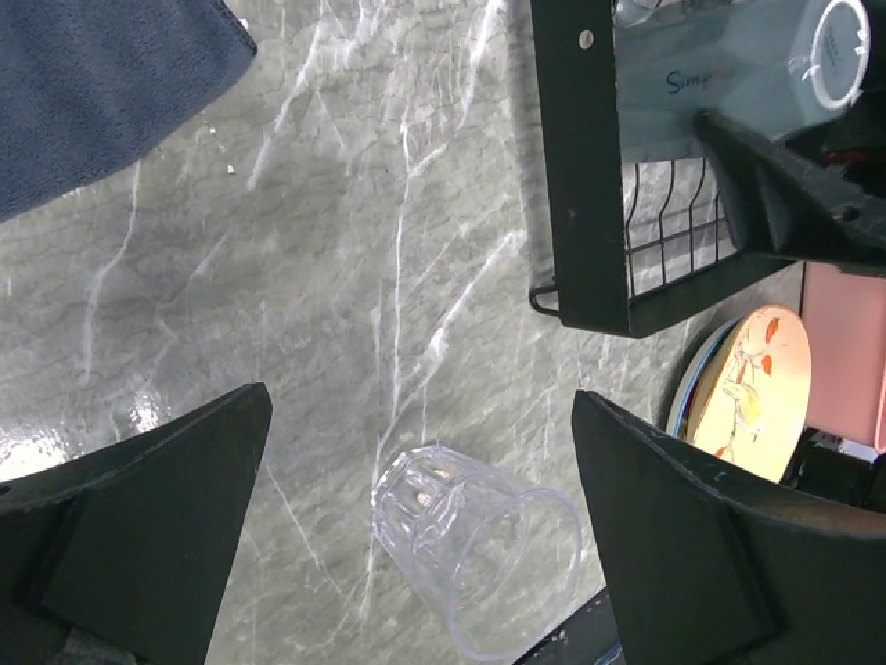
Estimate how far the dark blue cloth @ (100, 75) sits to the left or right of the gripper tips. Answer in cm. left 12.1 centimetres
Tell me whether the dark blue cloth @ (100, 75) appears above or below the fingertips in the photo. above
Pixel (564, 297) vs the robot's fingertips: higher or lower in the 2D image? higher
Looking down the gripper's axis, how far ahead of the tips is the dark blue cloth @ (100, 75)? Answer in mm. about 116 millimetres
